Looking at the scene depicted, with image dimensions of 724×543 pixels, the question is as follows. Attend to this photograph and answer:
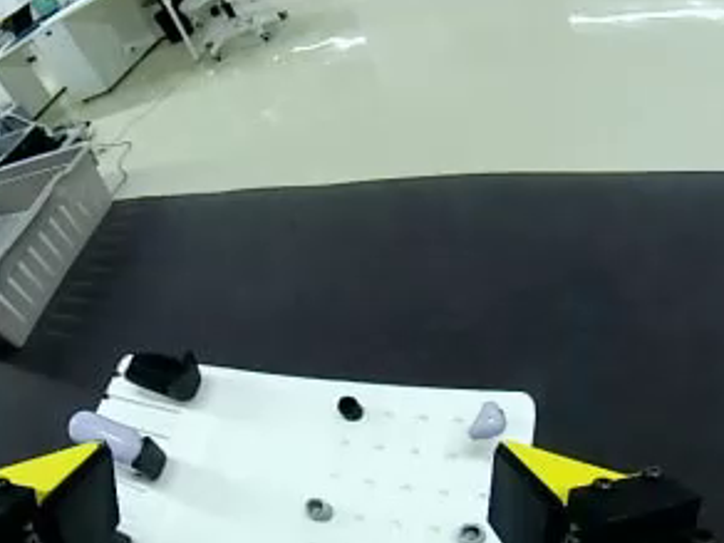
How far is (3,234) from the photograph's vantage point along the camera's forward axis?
64.2 centimetres

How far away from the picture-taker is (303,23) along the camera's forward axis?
2.909m

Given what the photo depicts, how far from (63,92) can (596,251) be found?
4889mm

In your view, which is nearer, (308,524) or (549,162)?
(308,524)

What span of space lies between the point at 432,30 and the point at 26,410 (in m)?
2.370

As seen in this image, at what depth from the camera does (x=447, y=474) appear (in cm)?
24.9

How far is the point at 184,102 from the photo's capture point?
2713 mm

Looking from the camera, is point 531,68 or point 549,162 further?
point 531,68

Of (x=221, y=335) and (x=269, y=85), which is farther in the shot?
(x=269, y=85)

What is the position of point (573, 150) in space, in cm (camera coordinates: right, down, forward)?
(64.3, -36.3, 146.6)

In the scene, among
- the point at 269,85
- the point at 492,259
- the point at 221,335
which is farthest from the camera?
the point at 269,85

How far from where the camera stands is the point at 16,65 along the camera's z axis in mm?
3473

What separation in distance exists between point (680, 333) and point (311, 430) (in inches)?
8.64

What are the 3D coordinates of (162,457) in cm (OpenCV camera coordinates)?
(-11.9, 11.3, 28.7)

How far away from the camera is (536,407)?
10.33 inches

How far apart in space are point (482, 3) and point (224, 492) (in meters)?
2.627

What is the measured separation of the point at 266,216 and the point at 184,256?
8.2 centimetres

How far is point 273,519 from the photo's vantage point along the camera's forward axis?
10.21 inches

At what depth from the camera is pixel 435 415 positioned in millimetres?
273

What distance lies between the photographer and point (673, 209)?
0.311 metres

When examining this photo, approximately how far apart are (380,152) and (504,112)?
45.4cm

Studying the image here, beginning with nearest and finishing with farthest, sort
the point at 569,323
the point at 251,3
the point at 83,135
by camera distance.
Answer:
1. the point at 569,323
2. the point at 83,135
3. the point at 251,3

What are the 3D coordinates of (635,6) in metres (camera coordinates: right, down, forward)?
(1.253, -1.176, 1.905)
